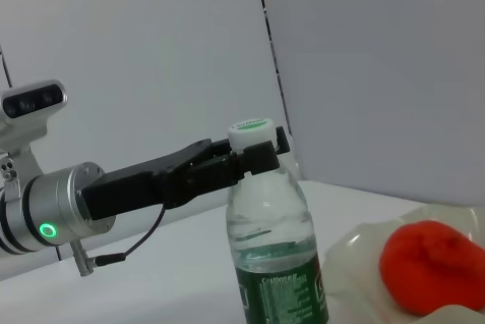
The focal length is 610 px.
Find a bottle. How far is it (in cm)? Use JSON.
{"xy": [271, 239], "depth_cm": 41.8}
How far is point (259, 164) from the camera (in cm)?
42.2
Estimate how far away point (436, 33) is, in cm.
67.7
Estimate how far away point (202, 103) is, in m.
0.940
